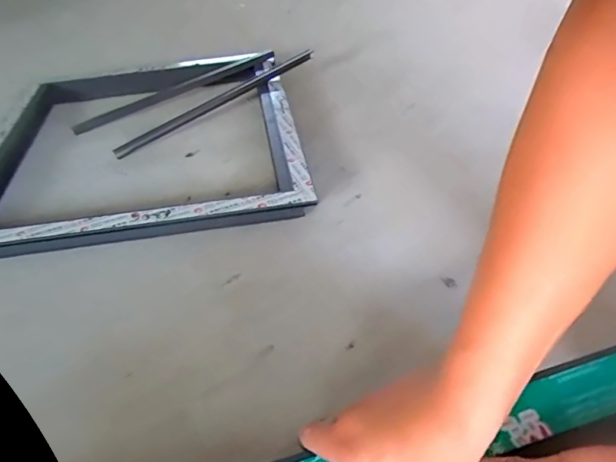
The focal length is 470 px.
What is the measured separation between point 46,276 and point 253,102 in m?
0.696

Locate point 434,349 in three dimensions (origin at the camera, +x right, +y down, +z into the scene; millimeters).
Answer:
(173, 162, 654)

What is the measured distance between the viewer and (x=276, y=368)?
645 millimetres

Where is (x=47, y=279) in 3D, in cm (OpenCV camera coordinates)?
(-49.2, 9.1, 85.2)

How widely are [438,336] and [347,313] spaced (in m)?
0.132

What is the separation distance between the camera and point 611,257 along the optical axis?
244 mm

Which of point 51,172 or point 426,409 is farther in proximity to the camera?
point 51,172

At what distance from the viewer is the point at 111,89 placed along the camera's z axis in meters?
1.328

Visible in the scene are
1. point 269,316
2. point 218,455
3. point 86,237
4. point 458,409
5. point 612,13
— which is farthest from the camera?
point 86,237

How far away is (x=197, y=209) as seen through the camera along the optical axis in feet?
2.677

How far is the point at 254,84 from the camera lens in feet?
4.063

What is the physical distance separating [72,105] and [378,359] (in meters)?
1.149

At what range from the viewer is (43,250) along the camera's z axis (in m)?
0.814

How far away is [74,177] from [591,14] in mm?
998

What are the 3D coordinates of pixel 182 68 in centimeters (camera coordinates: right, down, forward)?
(-36.6, -47.4, 134.1)

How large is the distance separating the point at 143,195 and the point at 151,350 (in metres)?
0.488

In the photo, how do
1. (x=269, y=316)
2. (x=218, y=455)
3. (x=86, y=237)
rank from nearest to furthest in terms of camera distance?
(x=218, y=455)
(x=269, y=316)
(x=86, y=237)

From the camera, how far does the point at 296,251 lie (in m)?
0.811

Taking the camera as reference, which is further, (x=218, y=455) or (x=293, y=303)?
(x=293, y=303)

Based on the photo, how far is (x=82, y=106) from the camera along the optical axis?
1325mm

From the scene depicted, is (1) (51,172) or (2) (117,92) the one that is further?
(2) (117,92)

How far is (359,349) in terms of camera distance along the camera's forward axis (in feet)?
2.165

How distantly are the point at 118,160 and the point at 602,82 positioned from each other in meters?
1.026
